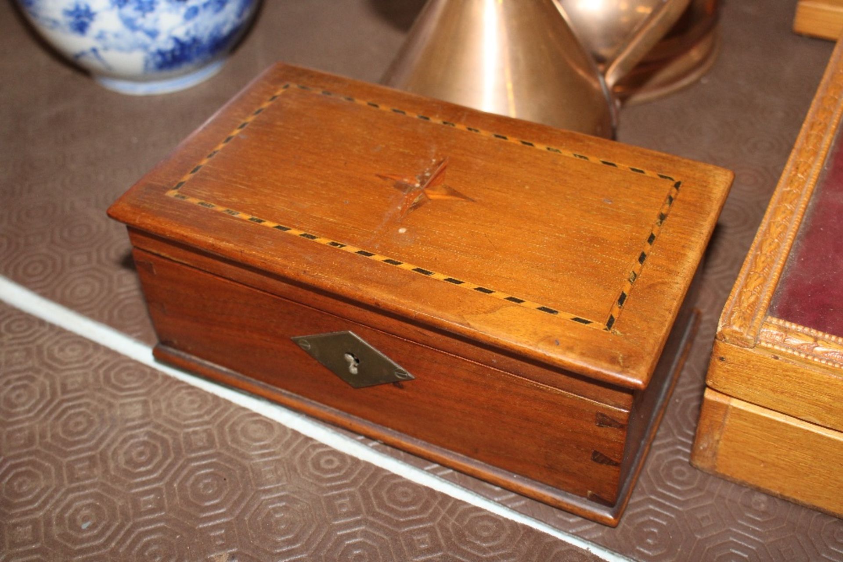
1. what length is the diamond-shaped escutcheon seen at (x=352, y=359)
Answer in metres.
~0.054 m
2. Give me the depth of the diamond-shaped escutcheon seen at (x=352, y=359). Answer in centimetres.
~62.5 cm
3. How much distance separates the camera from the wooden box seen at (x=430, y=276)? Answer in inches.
~23.3 in
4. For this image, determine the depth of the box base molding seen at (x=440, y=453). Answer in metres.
~0.646 m
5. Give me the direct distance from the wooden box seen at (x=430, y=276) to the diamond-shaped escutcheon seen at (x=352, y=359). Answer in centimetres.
~5.9 cm
